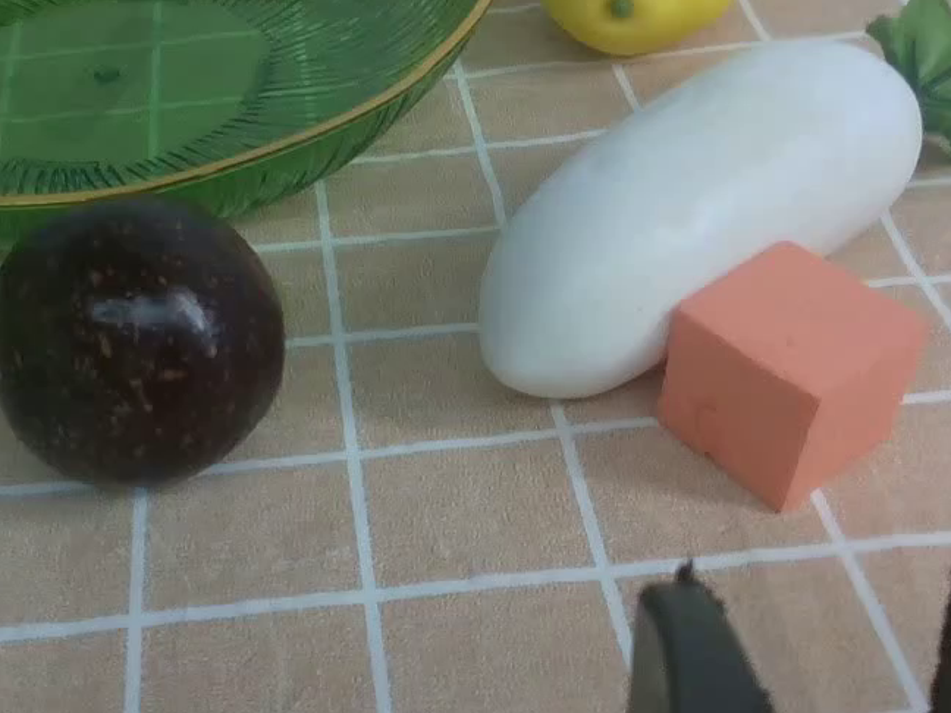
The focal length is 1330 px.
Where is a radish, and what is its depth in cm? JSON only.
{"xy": [768, 156], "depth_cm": 28.1}
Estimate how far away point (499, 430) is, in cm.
30.3
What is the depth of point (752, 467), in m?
0.28
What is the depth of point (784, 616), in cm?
26.0
